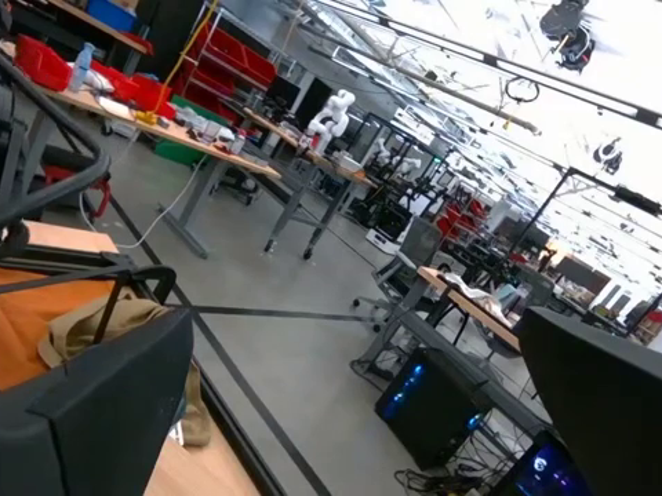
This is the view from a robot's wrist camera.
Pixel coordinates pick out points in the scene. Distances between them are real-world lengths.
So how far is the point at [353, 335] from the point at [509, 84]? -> 3.44 meters.
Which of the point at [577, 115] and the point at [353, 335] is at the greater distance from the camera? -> The point at [577, 115].
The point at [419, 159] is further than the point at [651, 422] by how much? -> 5.31 meters.
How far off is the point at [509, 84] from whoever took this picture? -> 5.03 meters.
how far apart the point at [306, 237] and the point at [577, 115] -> 3.12 meters.
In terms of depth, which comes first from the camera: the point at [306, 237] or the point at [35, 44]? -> The point at [35, 44].
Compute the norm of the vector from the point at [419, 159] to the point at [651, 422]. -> 5.51 meters.
